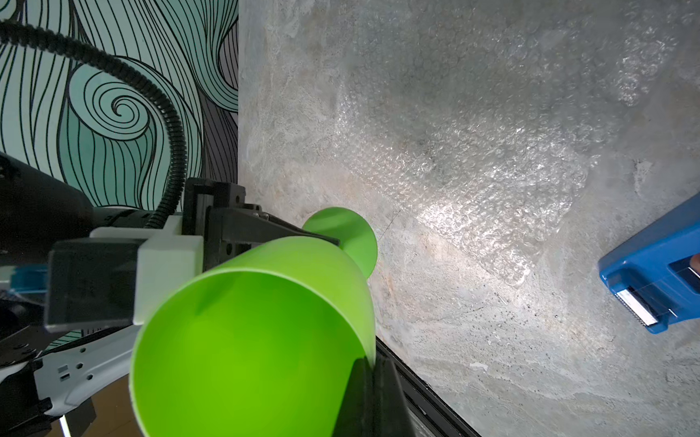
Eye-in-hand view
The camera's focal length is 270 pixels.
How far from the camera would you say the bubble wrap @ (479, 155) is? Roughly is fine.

27 centimeters

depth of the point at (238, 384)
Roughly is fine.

12 centimeters

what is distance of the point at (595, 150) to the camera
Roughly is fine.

20 centimeters

